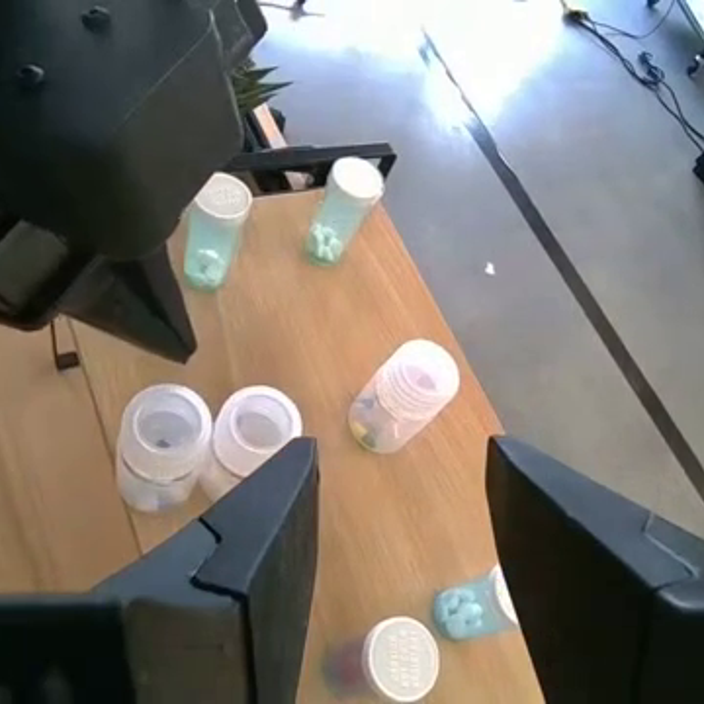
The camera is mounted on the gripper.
Operator: If the image gets a direction arrow showing which way the gripper must move to reach the light blue bottle near (472, 607), does it point right or left?
Robot: Right
Operator: To grab the plastic cup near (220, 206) from the side while staying clear of the white cap near (399, 648), approach from its right or left side, camera's view?
Robot: Left
Operator: In Hebrew reading order, which of the plastic cup or the light blue bottle near (472, 607) would be read last?
Robot: The plastic cup
